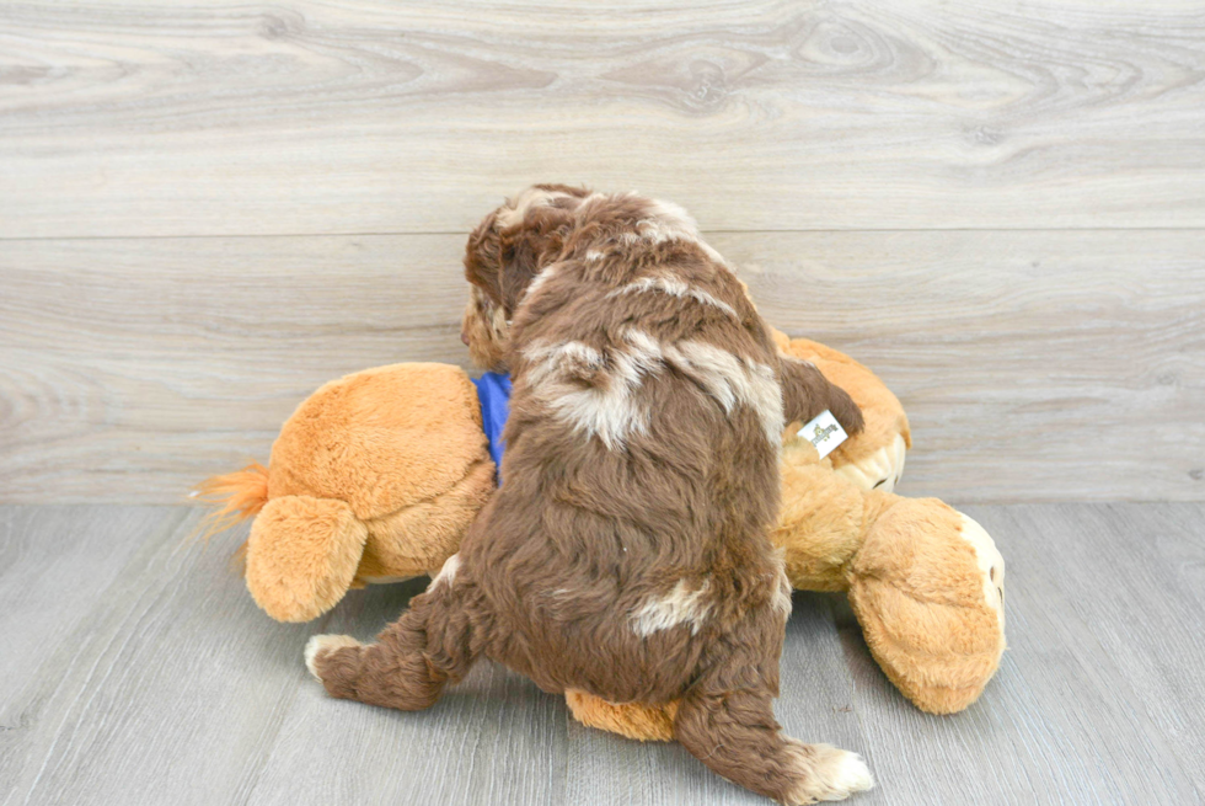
Please report the distance between the lens and the tan plush stuffed animal @ (435,476).
Answer:
approx. 713mm
Estimate the distance between the camera and the surface at (277,223).
Answer:
approx. 819mm
I want to know how far the surface at (499,86) is from the tan plush stuffed animal @ (435,476).
Answer:
approx. 248mm
please estimate depth for the surface at (1027,450)
Answer:
approx. 884mm
